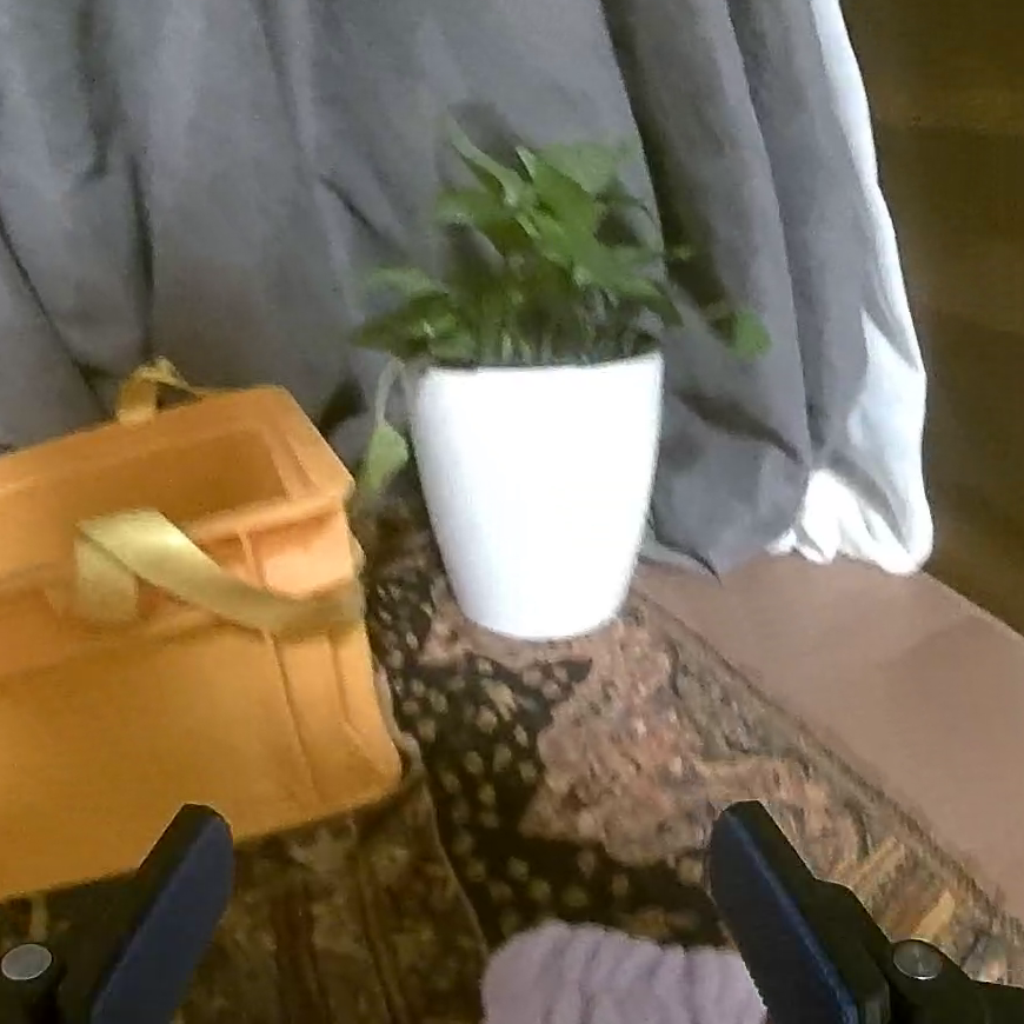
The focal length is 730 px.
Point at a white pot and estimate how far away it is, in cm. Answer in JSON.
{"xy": [537, 499], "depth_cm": 35.7}
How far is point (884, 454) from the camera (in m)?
0.428
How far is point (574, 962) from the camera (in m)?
0.190
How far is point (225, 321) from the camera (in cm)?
39.2
